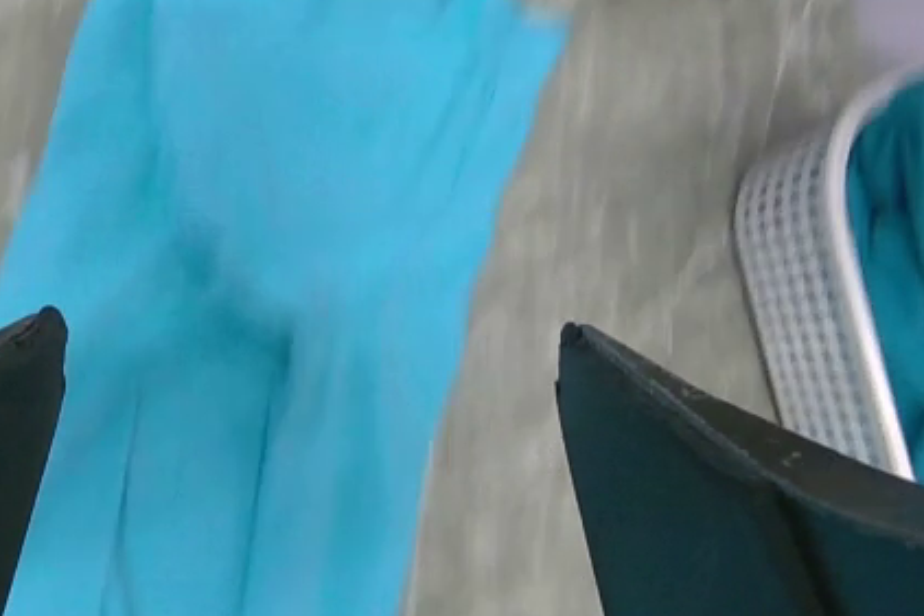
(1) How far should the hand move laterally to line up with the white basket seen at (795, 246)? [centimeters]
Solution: Right by 26.2 cm
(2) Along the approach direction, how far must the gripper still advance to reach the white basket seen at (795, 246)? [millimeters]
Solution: Roughly 228 mm
